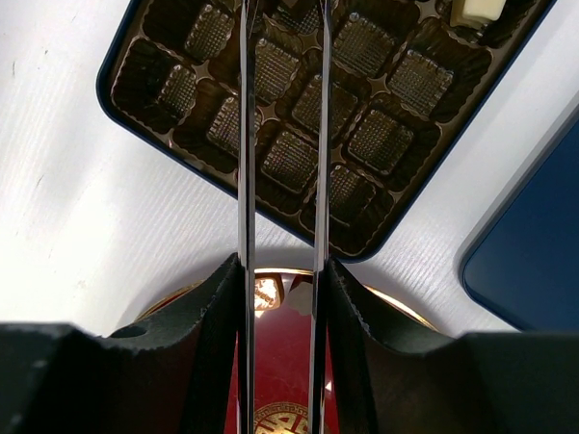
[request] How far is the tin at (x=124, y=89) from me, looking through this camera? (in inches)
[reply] The tin at (x=124, y=89) sits about 8.6 in away.
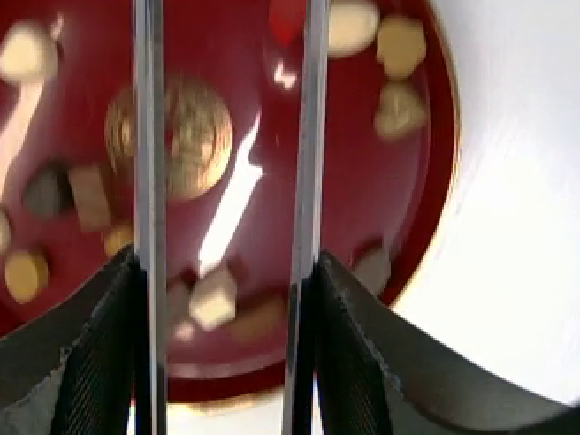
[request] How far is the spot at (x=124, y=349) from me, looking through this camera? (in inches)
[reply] The spot at (x=124, y=349) sits about 4.3 in away.
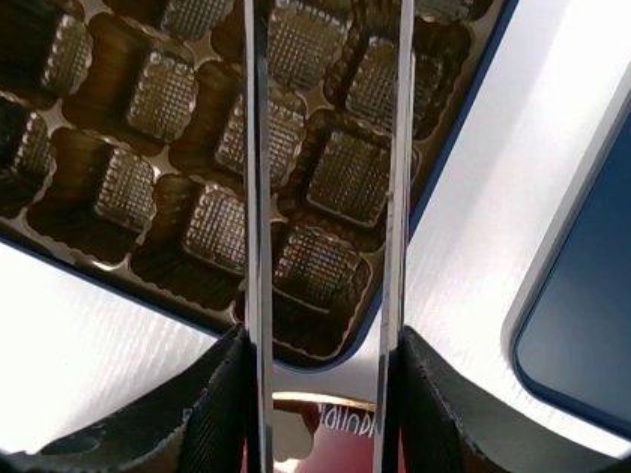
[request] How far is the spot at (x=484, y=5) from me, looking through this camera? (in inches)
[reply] The spot at (x=484, y=5) sits about 8.1 in away.
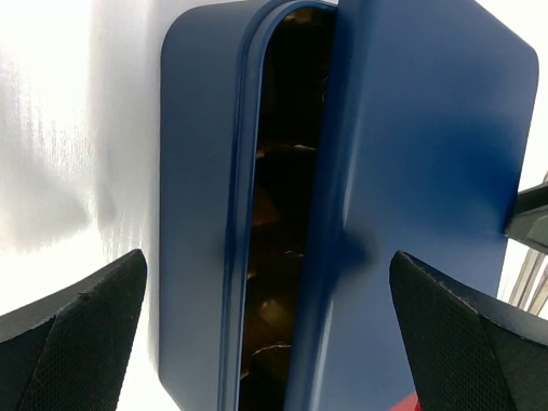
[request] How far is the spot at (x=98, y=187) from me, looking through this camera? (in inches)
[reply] The spot at (x=98, y=187) sits about 6.2 in away.
